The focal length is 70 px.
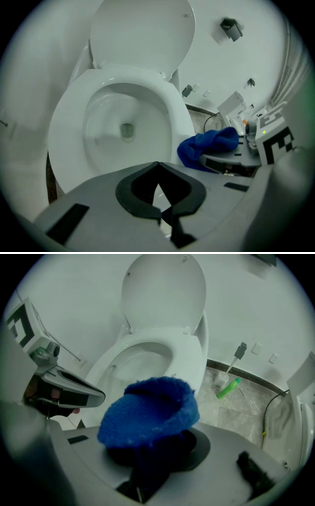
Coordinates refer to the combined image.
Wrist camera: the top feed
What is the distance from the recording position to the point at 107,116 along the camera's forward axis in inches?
11.39

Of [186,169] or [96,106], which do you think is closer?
[186,169]

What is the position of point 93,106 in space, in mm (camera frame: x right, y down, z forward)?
(-245, -76, 229)

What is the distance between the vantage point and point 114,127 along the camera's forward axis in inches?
13.14

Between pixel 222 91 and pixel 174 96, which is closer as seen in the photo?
pixel 174 96

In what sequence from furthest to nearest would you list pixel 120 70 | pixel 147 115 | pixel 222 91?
pixel 222 91, pixel 147 115, pixel 120 70

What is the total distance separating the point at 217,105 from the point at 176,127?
1.467 meters

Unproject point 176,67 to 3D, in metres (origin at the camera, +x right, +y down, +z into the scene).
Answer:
(0.081, -0.255, 0.272)

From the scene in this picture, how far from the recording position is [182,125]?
21.8 cm

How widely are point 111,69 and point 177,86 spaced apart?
0.269 metres

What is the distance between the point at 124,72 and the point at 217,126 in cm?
117.7

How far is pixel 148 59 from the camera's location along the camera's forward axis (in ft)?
0.773

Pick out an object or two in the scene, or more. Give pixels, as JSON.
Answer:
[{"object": "cloth", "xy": [207, 145]}, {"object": "seat", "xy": [64, 128]}]

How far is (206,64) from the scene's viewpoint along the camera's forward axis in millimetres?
520

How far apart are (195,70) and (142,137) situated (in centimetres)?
78.3

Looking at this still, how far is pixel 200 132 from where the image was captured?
97.1 cm

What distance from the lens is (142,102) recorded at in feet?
1.101

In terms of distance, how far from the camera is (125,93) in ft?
0.956
